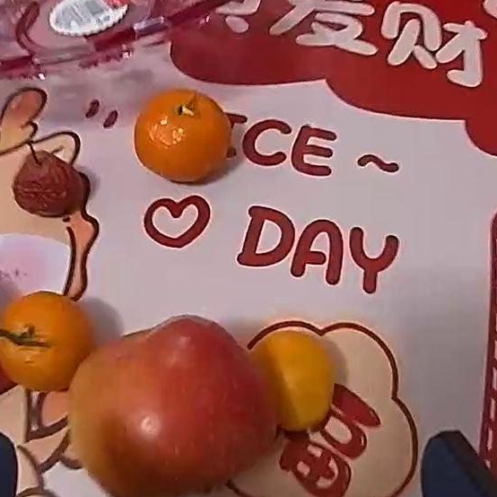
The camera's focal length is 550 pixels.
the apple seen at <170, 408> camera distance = 15.7 centimeters
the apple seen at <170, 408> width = 6.7 centimeters
